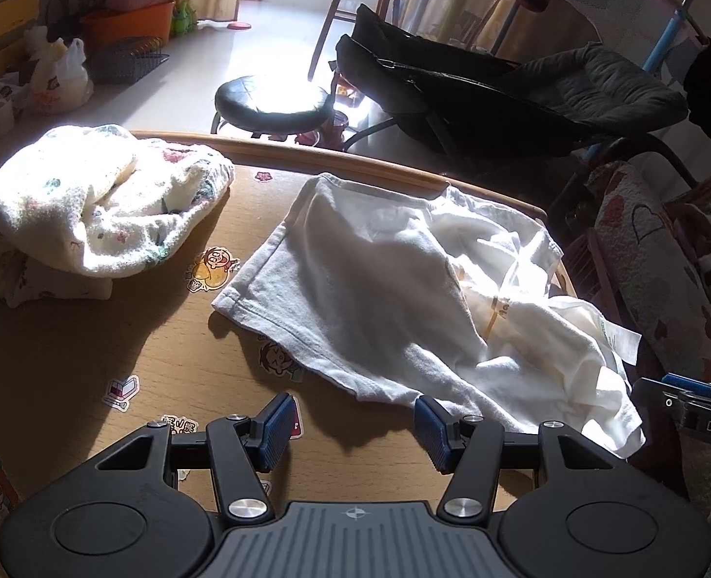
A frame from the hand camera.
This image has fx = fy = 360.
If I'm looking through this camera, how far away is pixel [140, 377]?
From where the picture was taken, pixel [140, 377] is about 15.5 centimetres away.
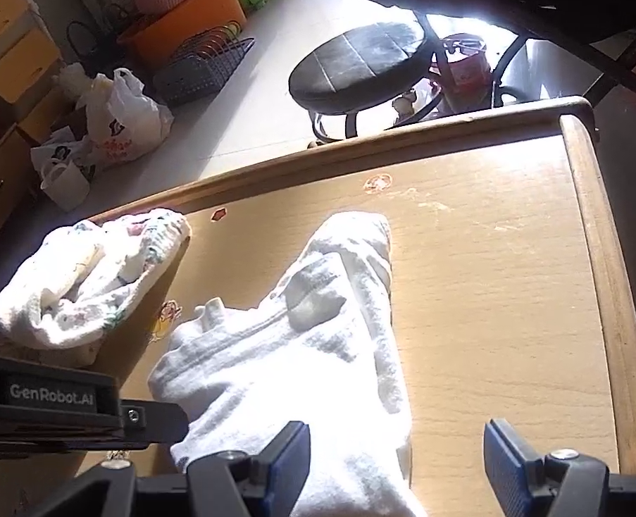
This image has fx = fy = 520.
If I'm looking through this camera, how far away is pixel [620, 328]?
From where the picture was taken, pixel [620, 328] is about 20.8 centimetres away.
